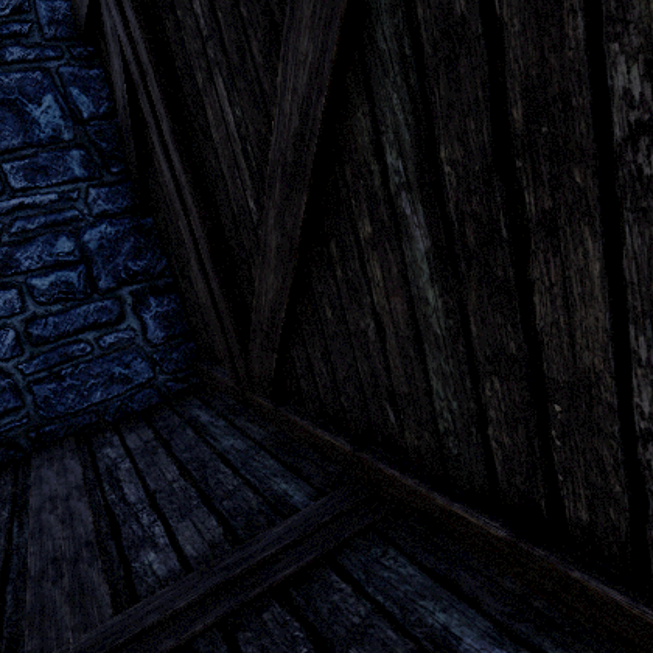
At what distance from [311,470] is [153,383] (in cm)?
235

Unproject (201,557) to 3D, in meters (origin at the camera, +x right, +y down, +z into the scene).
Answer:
(-0.55, 1.02, 2.16)

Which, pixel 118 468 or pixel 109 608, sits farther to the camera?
pixel 118 468

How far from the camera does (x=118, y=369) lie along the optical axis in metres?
4.32

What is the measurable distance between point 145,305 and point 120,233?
0.63 meters

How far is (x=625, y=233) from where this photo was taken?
3.17 feet

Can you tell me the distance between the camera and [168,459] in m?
3.26

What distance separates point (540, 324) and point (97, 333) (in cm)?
388

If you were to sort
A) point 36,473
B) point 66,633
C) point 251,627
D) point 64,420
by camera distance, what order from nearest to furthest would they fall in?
point 251,627 < point 66,633 < point 36,473 < point 64,420

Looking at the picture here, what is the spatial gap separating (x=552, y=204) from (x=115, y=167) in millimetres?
3959

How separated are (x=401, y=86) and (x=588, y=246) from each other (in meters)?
0.67

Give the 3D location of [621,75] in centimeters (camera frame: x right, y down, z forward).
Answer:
(53, -44, 89)

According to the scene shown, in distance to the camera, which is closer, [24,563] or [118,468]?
[24,563]

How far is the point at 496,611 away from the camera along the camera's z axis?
5.04 ft

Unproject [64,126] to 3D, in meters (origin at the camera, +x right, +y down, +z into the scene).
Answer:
(-2.04, -1.55, 4.00)

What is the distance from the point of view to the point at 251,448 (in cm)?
310

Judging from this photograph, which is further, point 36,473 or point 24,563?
point 36,473

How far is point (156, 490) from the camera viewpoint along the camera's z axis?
288 cm

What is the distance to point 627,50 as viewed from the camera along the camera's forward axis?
87cm

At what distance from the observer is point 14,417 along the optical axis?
3.97 metres

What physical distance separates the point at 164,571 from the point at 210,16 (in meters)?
2.39

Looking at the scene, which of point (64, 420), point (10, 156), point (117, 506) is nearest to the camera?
point (117, 506)

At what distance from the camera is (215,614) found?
1.79 meters
